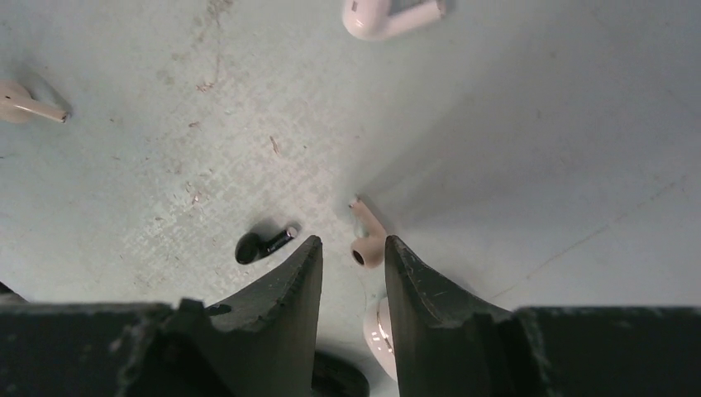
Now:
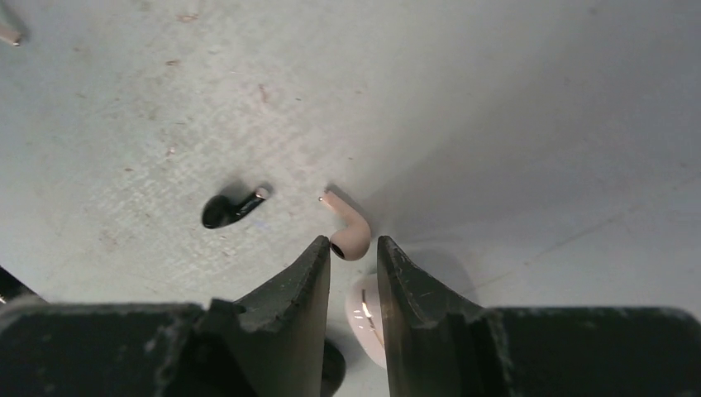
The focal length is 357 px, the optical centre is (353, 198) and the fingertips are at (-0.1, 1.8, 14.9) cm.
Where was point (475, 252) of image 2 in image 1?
[479, 269]
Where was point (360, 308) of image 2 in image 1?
[377, 329]
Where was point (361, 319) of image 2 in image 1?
[379, 341]
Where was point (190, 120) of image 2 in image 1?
[211, 171]
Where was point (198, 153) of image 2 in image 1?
[220, 199]
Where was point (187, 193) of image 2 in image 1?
[211, 235]
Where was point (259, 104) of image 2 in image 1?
[271, 153]
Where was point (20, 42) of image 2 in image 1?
[65, 119]
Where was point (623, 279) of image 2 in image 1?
[620, 286]
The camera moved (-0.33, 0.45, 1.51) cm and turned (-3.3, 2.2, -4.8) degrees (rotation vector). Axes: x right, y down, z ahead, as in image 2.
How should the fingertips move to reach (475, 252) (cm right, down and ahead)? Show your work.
Same point in image 1: (479, 269)
Lens distortion: small
With the camera's turn undone = (479, 269) rotated by (3.3, -2.2, 4.8) degrees = (457, 257)
Shift in x = 457 − 475 = -18 px
Pixels from centre = 457 − 353 = 104 px
Depth = (focal length × move right − pixels from centre × move ahead) / shift = (357 × (-0.33) − 104 × 1.51) / (-18) = (-117.81 − 157.04) / (-18) = -274.85 / (-18) = 15.3 cm
Right of the camera = (x − centre x) × depth / focal length = (475 − 353) × 15.3 / 357 = 5.2 cm
Down from the camera = (y − centre y) × depth / focal length = (252 − 198) × 15.3 / 357 = 2.3 cm
From the fingertips = (right, down, depth) − fingertips = (5.2, 2.3, 15.3) − (-0.1, 1.8, 14.9) = (5.3, 0.5, 0.4) cm
Between the fingers? no
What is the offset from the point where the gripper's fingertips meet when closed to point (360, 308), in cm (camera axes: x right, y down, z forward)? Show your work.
Same point in image 1: (377, 329)
Lens distortion: small
With the camera's turn undone = (377, 329) rotated by (3.3, -2.2, 4.8) degrees = (353, 307)
Shift in x = 353 − 360 = -7 px, too small to triangulate
Depth ≈ 14.9 cm
Right of the camera = (x − centre x) × depth / focal length = (360 − 353) × 14.9 / 357 = 0.3 cm
Down from the camera = (y − centre y) × depth / focal length = (308 − 198) × 14.9 / 357 = 4.6 cm
From the fingertips = (right, down, depth) − fingertips = (0.3, 4.6, 14.9) − (-0.1, 1.8, 14.9) = (0.4, 2.8, 0.0) cm
Between the fingers? maybe
